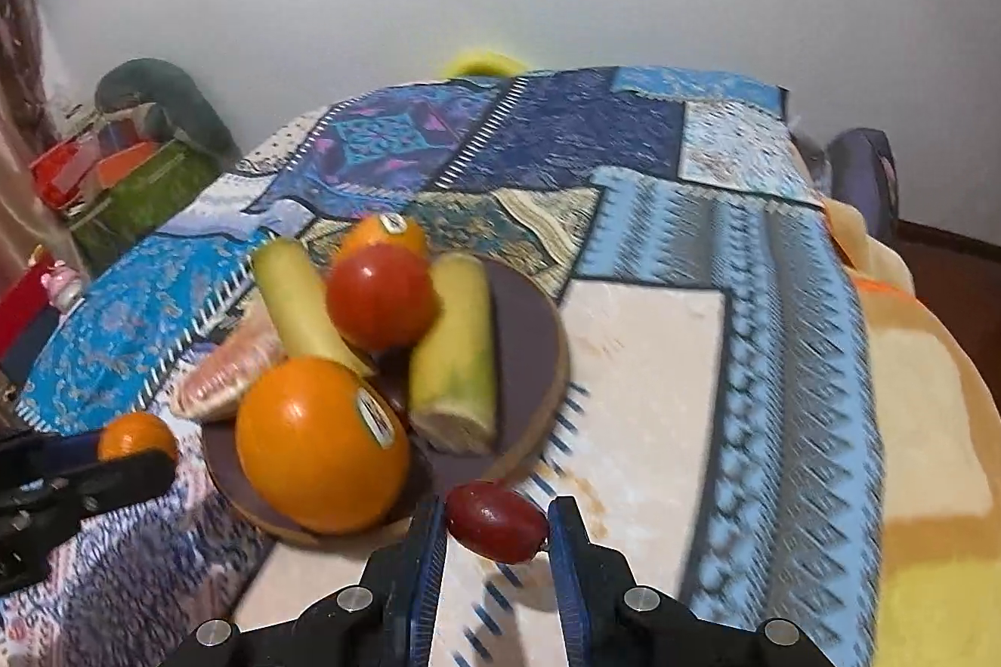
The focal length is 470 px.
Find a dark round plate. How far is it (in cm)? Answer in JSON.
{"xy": [532, 350], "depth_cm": 21.6}
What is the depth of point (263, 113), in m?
1.176
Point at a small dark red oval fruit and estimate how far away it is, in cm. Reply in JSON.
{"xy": [490, 517], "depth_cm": 11.2}
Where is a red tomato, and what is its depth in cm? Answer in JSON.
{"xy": [381, 301], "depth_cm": 18.7}
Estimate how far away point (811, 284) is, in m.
0.221
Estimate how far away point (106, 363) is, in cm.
28.3
